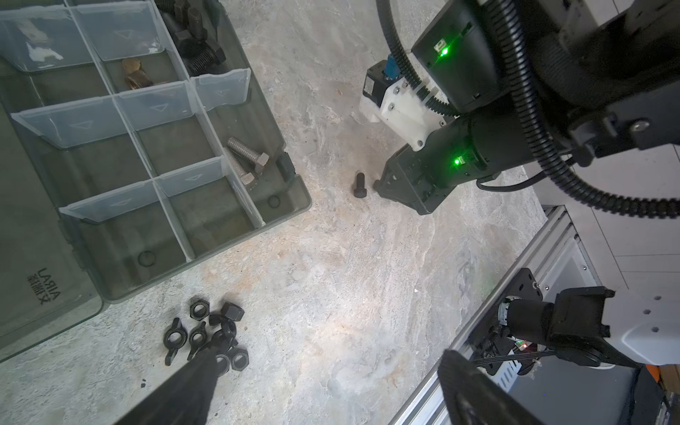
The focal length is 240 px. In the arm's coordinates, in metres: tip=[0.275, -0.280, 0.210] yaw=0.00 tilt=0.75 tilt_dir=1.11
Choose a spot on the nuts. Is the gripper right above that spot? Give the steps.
Nuts: at (205, 331)
Where the gripper would land: (260, 304)
Gap right in the image ≈ -0.055 m
Gap up in the image ≈ -0.024 m
Image right, in the arm's axes = (cos(yaw), sin(yaw)) = (cos(0.00), sin(0.00)) = (1.000, 0.000)
Image up, in the arm's axes = (-sin(yaw), cos(yaw)) = (0.000, 1.000)
Move = gap right × image right + gap up × image up = -0.055 × (1.000, 0.000) + (-0.024) × (0.000, 1.000) = (-0.055, -0.024) m
Goal = tip + move = (0.275, -0.280) + (-0.055, -0.024) = (0.220, -0.304) m
Distance to move = √((-0.055)² + (-0.024)²) = 0.060 m
Lined up (within 0.02 m)? 0.060 ≥ 0.02, so no
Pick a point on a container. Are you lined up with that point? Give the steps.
Container: at (235, 125)
Where the gripper would land: (260, 304)
Gap right in the image ≈ -0.041 m
Gap up in the image ≈ 0.200 m
Image right, in the arm's axes = (cos(yaw), sin(yaw)) = (cos(0.00), sin(0.00)) = (1.000, 0.000)
Image up, in the arm's axes = (-sin(yaw), cos(yaw)) = (0.000, 1.000)
Move = gap right × image right + gap up × image up = -0.041 × (1.000, 0.000) + 0.200 × (0.000, 1.000) = (-0.041, 0.200) m
Goal = tip + move = (0.275, -0.280) + (-0.041, 0.200) = (0.234, -0.080) m
Distance to move = √((-0.041)² + 0.200²) = 0.204 m
Lined up (within 0.02 m)? 0.204 ≥ 0.02, so no
